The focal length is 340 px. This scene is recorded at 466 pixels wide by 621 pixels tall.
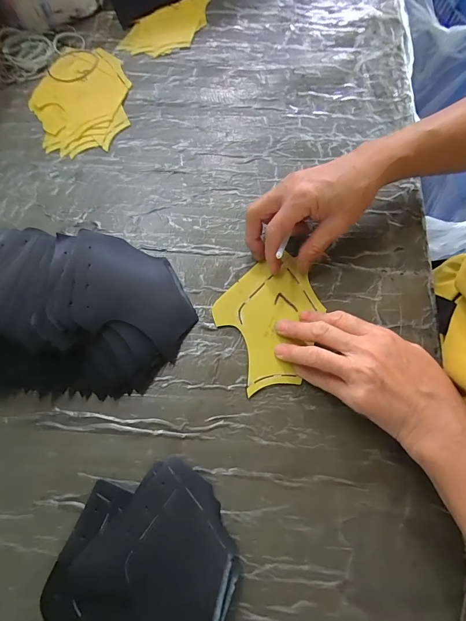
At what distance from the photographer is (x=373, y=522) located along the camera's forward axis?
279 mm

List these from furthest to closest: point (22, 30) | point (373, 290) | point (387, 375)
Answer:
1. point (22, 30)
2. point (373, 290)
3. point (387, 375)

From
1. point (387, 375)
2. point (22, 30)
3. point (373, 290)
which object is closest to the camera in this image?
point (387, 375)

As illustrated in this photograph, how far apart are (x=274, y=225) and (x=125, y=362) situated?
7.32 inches

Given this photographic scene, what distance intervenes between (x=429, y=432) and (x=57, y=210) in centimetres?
41.7

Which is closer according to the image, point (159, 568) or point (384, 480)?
point (159, 568)

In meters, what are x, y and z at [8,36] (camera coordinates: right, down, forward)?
(-0.295, -0.360, 0.442)

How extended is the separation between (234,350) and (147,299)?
3.86 inches

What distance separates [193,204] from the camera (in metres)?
0.38

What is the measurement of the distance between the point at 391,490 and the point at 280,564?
10.9 centimetres

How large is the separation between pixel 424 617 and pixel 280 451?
6.24 inches

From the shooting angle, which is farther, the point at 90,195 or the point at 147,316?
the point at 90,195

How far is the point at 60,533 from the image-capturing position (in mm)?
279

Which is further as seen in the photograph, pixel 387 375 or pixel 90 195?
pixel 90 195

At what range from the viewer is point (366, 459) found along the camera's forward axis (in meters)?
0.29

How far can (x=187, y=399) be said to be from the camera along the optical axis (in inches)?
12.36

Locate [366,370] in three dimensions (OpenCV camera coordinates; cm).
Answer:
(10.3, 4.6, 25.7)

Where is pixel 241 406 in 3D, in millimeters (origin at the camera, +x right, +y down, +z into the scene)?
(8, 88, 311)

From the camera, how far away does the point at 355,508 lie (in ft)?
0.93

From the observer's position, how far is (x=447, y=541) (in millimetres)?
273

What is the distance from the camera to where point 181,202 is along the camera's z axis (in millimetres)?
380

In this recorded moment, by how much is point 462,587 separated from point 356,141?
1.432ft

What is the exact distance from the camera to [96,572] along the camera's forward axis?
26.3 cm
